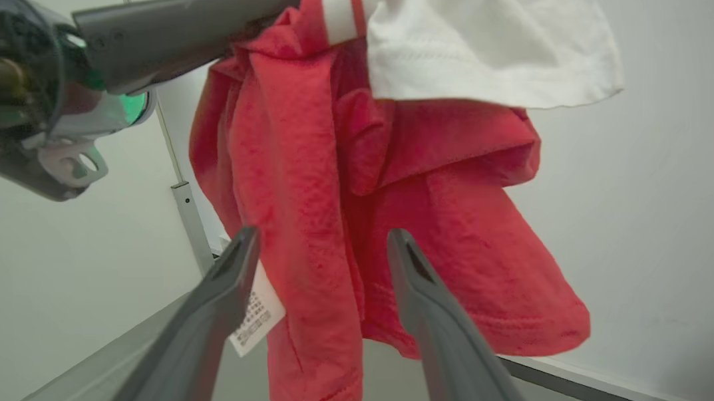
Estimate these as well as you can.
Query: Give me the depth of the surface at (669,279).
[A] 30.8 centimetres
[B] 105.4 centimetres
[C] 46.4 centimetres
[D] 70.0 centimetres
Result: C
Query: Depth estimate for the surface at (301,108), please.
[A] 10.5 centimetres
[B] 4.8 centimetres
Result: A
Query: Is the surface at (161,153) or is the surface at (253,109) the farther one from the camera?
[A] the surface at (253,109)
[B] the surface at (161,153)
Result: B
